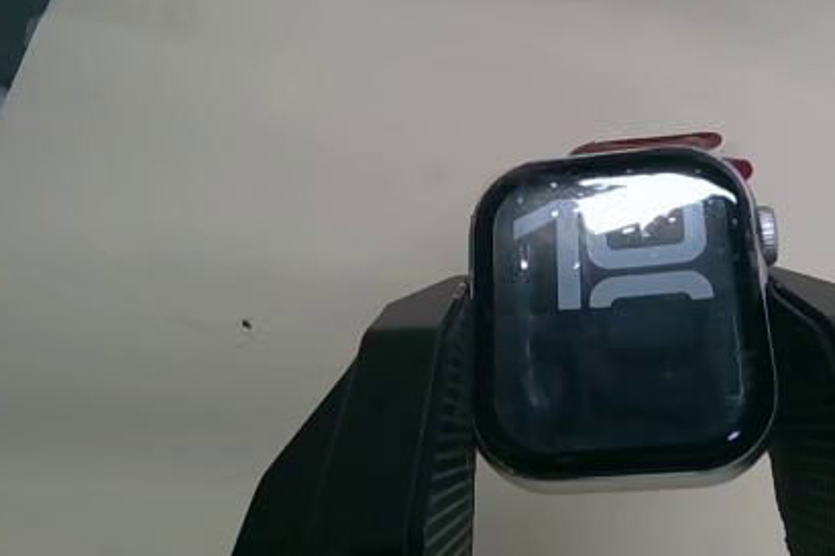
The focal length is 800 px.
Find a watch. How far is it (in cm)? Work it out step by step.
Position in the image: (626, 312)
Opposite edges: (474, 323), (765, 313)
Span in the image = sqrt((765 - 474)**2 + (323 - 313)**2) = 291 px
Real span ~ 3.2 cm
Depth = focal length * real span / span in the image = 800 * 3.2 / 291 = 8.8 cm
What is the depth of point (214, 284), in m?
0.15
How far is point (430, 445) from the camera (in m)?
0.07
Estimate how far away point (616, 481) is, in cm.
8.4
